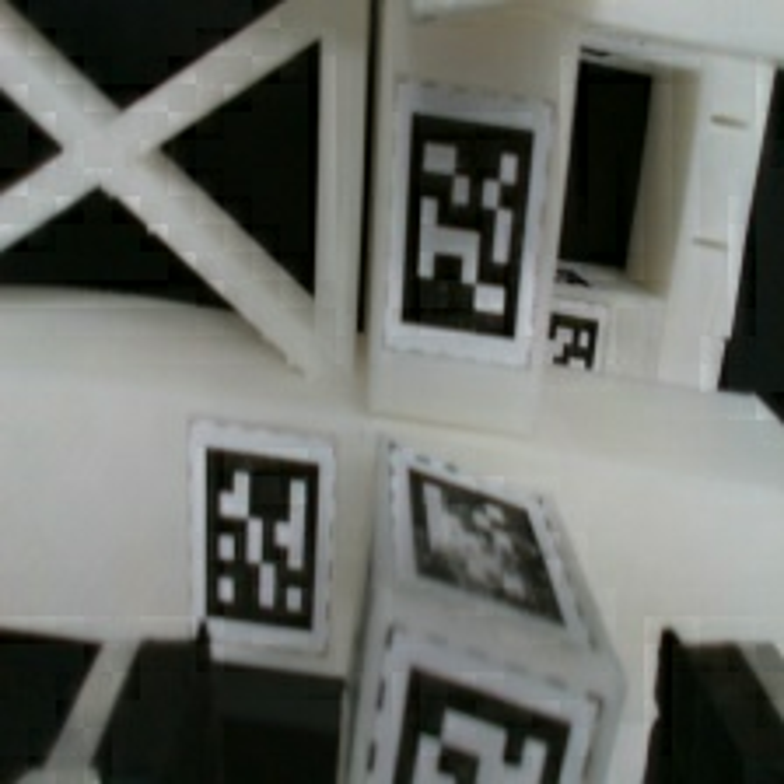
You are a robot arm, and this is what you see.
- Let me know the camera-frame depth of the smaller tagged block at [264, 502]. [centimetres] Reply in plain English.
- The smaller tagged block at [264, 502] appears at a camera distance of 10.1 centimetres.
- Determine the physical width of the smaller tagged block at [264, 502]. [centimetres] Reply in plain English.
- The smaller tagged block at [264, 502] is approximately 2.5 centimetres in width.
